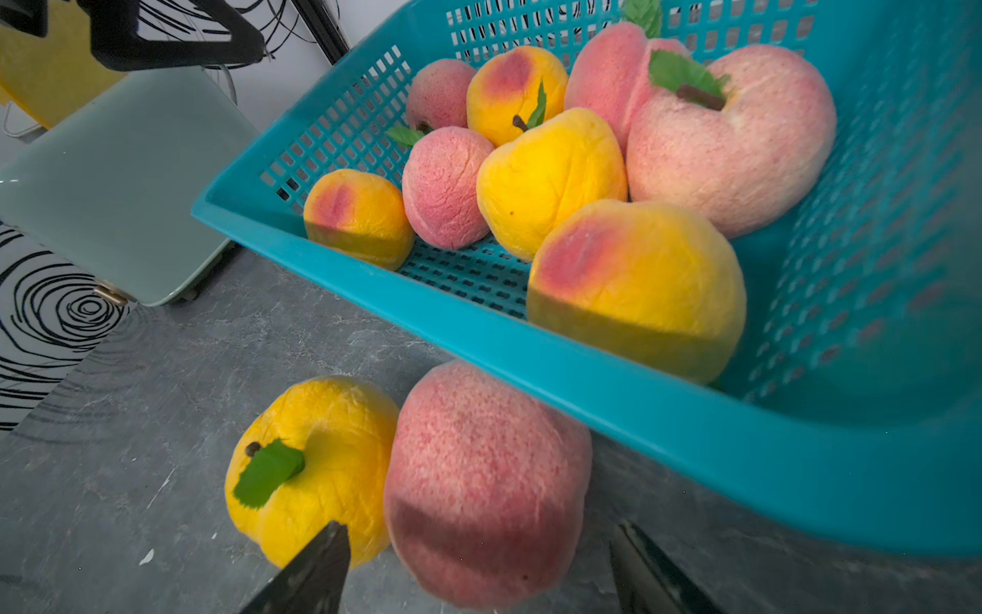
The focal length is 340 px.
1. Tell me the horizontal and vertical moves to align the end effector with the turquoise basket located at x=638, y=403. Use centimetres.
2.8 cm to the right, 4.6 cm up.
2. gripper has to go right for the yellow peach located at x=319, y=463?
No.
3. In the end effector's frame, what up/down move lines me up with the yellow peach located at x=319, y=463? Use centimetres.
2.2 cm down.
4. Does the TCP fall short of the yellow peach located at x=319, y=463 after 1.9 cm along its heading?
Yes.
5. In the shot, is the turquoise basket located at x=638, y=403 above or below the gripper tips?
Above.
